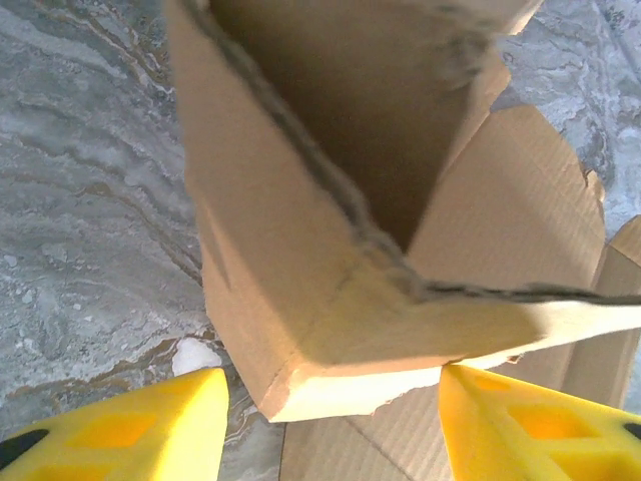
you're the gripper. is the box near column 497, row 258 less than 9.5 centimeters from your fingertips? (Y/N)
N

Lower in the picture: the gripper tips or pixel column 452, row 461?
pixel column 452, row 461

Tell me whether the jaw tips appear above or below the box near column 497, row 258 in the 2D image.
below

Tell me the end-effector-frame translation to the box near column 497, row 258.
right by 11.8 centimeters; down by 5.8 centimeters; forward by 17.7 centimeters

